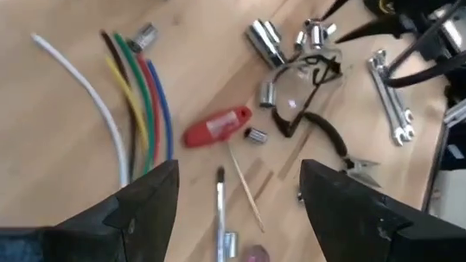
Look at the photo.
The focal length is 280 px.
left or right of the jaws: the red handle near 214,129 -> left
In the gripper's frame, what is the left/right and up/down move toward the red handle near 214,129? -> 14 mm to the left; 37 mm down
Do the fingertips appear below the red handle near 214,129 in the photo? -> yes
